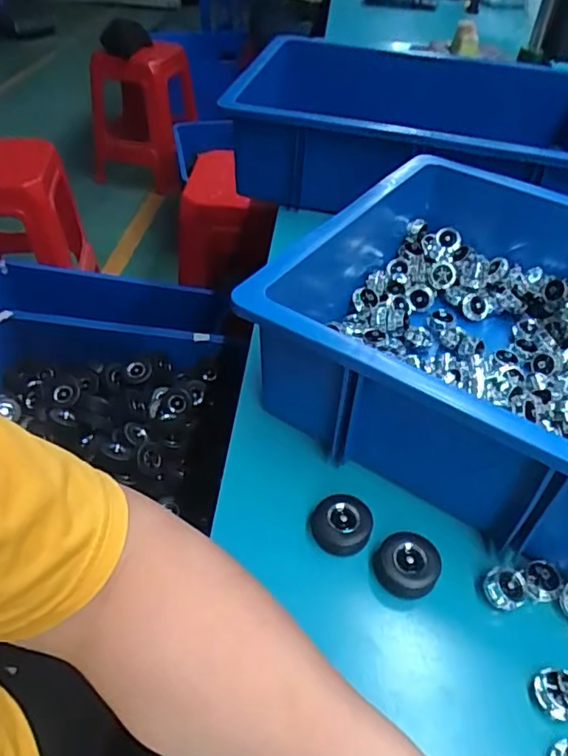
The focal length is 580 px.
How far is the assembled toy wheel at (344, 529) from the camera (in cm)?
37.3
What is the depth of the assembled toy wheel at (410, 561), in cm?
35.5
